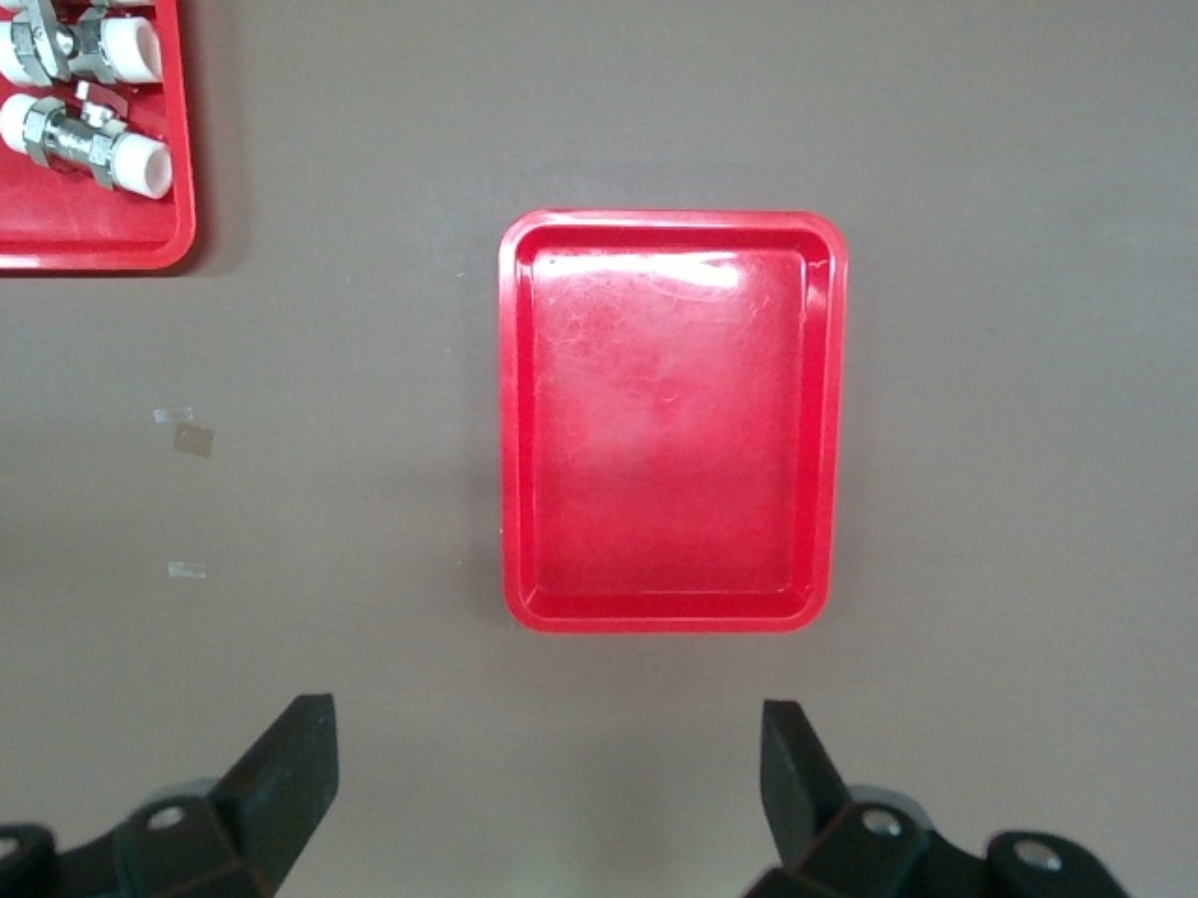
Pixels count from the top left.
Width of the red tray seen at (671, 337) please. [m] Something like 0.261 m.
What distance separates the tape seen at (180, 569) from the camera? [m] Close to 0.609 m.
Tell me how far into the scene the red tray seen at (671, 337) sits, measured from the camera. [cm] It's roughly 58.3 cm from the lens.
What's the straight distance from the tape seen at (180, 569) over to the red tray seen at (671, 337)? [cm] approx 45.6 cm
